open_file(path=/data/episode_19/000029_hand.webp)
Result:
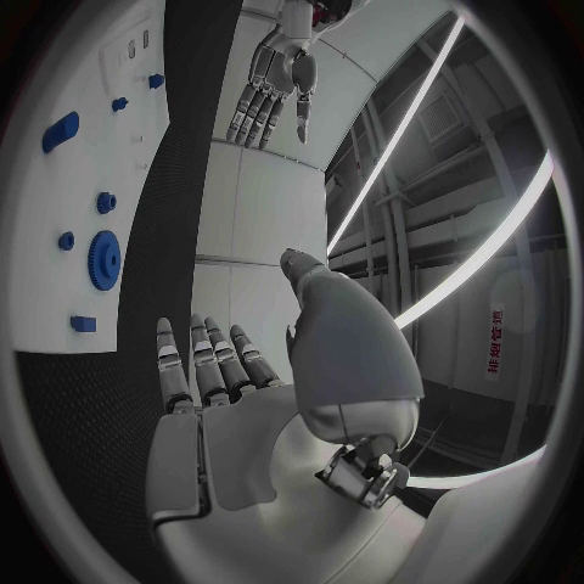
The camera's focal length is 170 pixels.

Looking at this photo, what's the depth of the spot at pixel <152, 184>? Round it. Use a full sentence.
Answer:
The camera sees the spot at pixel <152, 184> at a depth of 25 cm.
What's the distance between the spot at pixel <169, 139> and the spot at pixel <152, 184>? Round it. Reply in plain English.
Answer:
Straight-line distance, the spot at pixel <169, 139> to the spot at pixel <152, 184>: 12 cm.
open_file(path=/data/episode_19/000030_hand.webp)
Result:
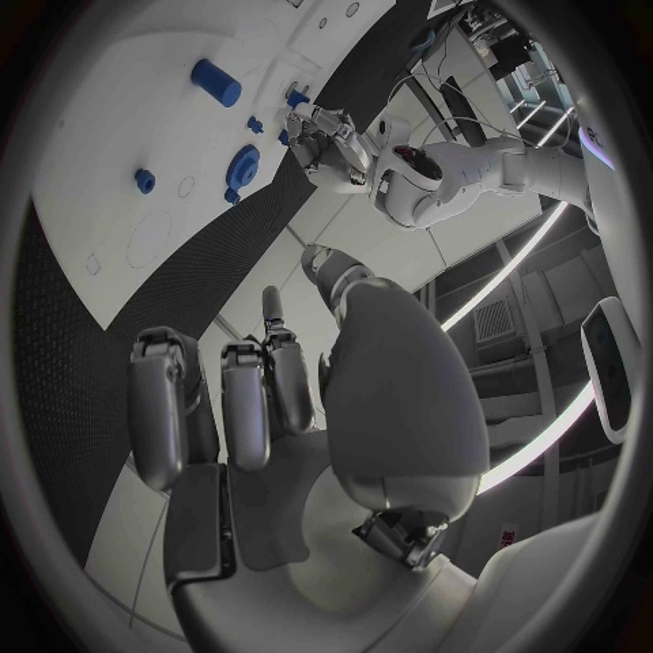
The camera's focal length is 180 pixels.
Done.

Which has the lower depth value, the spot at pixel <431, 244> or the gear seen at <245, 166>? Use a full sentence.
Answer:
Comparing the spot at pixel <431, 244> and the gear seen at <245, 166>, the smaller distance from the camera belongs to the gear seen at <245, 166>.
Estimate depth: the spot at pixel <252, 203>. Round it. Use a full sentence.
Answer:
Seen from the camera, the spot at pixel <252, 203> lies at a depth of 39 cm.
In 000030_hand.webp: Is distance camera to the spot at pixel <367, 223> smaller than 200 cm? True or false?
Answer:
true
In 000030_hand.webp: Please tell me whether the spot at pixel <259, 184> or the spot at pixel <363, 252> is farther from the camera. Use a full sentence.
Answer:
Checking the spot at pixel <259, 184> against the spot at pixel <363, 252>, the farther from the camera turns out to be the spot at pixel <363, 252>.
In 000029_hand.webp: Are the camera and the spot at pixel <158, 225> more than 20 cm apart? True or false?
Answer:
true
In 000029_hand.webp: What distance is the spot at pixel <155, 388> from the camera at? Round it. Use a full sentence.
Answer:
Looking through the camera, the spot at pixel <155, 388> is about 31 cm away.
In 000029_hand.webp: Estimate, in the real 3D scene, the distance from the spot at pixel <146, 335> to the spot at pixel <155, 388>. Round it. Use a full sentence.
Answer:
From the spot at pixel <146, 335> to the spot at pixel <155, 388> it is 12 cm.
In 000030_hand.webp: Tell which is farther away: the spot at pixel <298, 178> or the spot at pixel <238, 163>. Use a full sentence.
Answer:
Ranking the spot at pixel <298, 178> and the spot at pixel <238, 163> by depth, the farther comes out as the spot at pixel <298, 178>.
